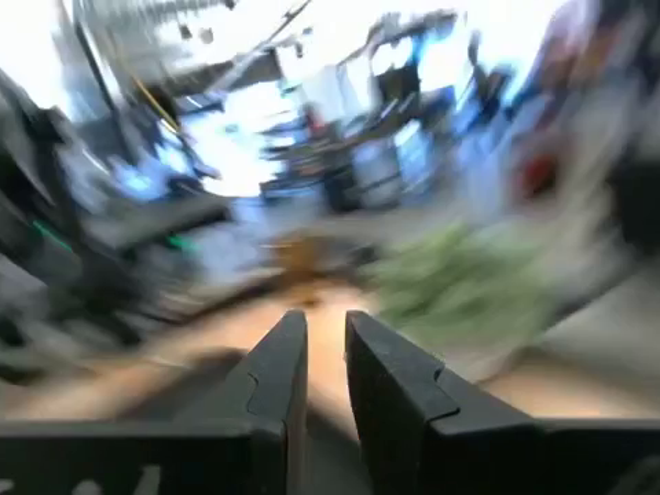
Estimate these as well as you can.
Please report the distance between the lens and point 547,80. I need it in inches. roughly 135.9 in
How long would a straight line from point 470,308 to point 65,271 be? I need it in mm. roughly 618 mm
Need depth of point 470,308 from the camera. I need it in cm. roughly 37.7 cm
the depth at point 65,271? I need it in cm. roughly 67.6 cm
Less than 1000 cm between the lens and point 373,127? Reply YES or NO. YES
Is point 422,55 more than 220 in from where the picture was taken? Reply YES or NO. NO
